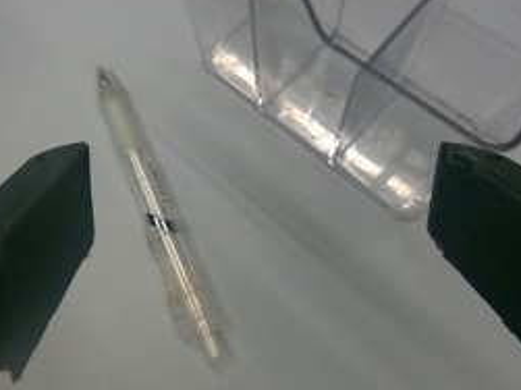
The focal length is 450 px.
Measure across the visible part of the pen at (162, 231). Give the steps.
True size ≈ 14.6 cm
Edges: (106, 69), (206, 357)
Size in the image = sqrt((206 - 106)^2 + (357 - 69)^2) = 305 px
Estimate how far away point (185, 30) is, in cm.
24.0
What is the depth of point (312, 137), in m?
0.208
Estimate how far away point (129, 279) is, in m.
0.195
